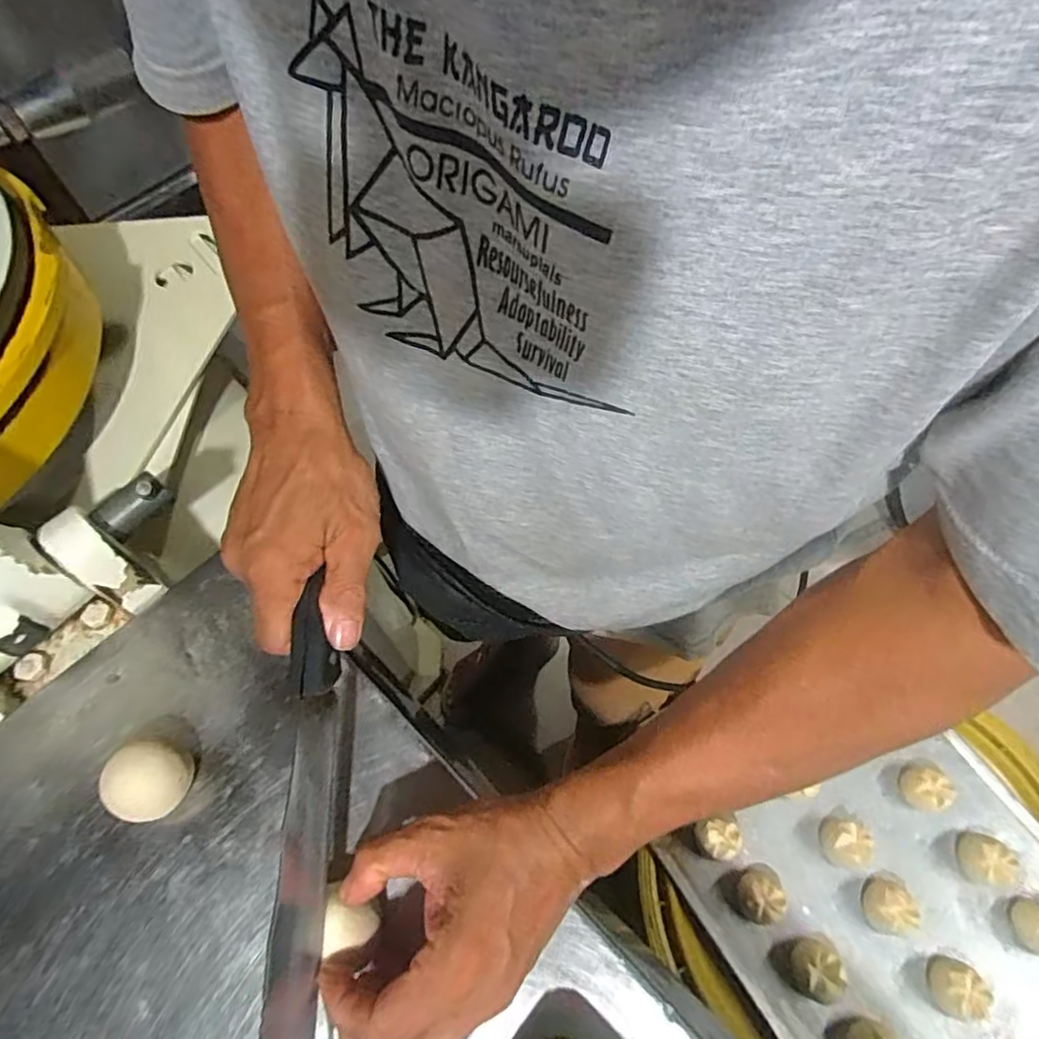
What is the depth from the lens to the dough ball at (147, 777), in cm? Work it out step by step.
Edges: (97, 780), (194, 780)
Real span parallel to the image plane ≈ 5.6 cm
Apparent span = 194 − 97 = 97 px
Focal length ≈ 630 px
Distance = focal length × real span / apparent span = 630 × 5.6 / 97 = 36.4 cm
